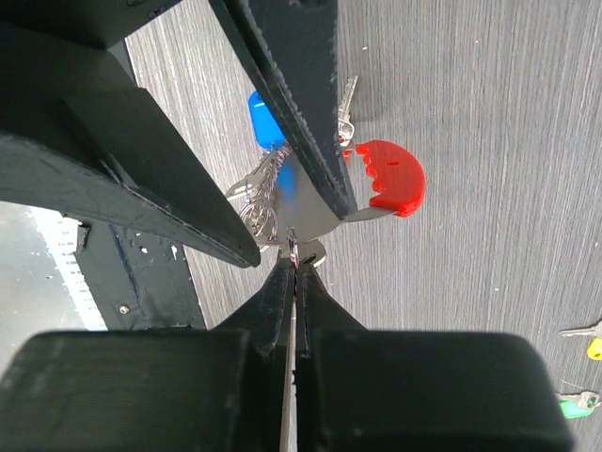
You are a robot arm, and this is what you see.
How much extra distance from the camera does the surface at column 201, row 275 have compared with the surface at column 543, row 152, in mm?
Answer: ~65 mm
How much extra distance from the camera does the surface at column 217, row 273 have compared with the surface at column 45, row 418, in mm?
Answer: ~321 mm
How much extra distance from the camera does the surface at column 170, row 293 have compared with the surface at column 539, row 149, in mm?
Answer: ~76 mm
How far from the camera would you say the surface at column 338, row 282 is, in mm?
Answer: ~350 mm
Estimate the true distance between the surface at column 217, row 273 and the surface at column 338, row 282. In mm, please.
Answer: ~115 mm
